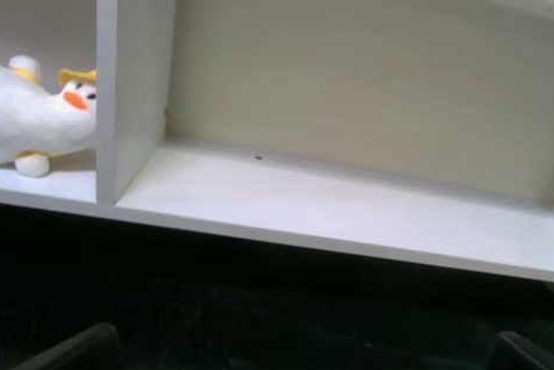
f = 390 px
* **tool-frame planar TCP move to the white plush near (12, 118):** Left: 22.7 centimetres, then up: 0.1 centimetres.
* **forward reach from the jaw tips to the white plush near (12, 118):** 21.3 centimetres.
